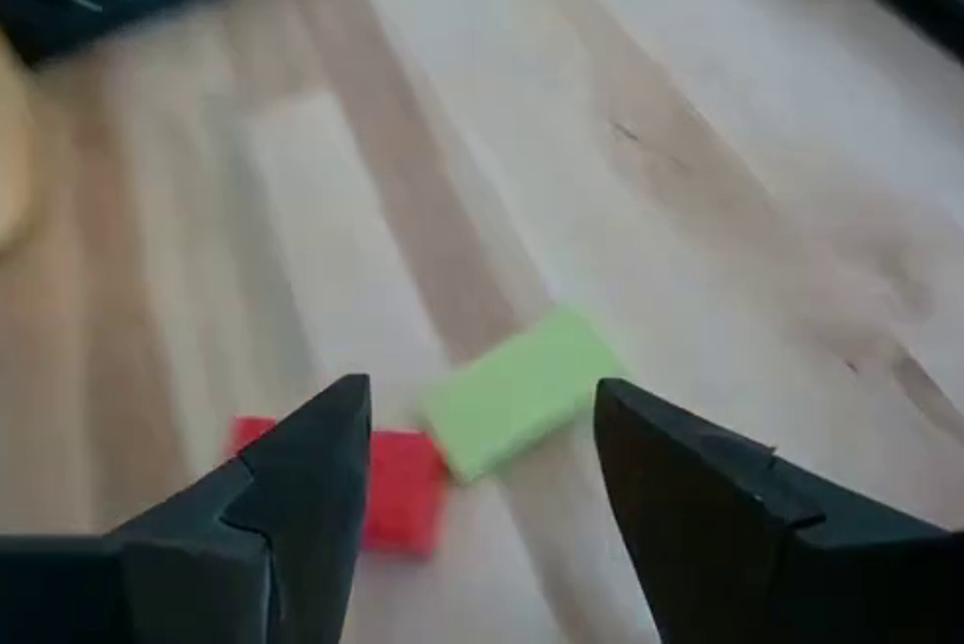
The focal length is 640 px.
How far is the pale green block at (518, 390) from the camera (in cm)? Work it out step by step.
Actual span ≈ 3.1 cm
Endpoints: (494, 351), (546, 434)
Span in pixels = √((546 − 494)² + (434 − 351)²) = 98 px
Distance from the camera = focal length × actual span / span in pixels = 640 × 3.1 / 98 = 20.2 cm
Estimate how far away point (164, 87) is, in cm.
33.2
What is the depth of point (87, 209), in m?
0.297
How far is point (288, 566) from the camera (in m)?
0.065
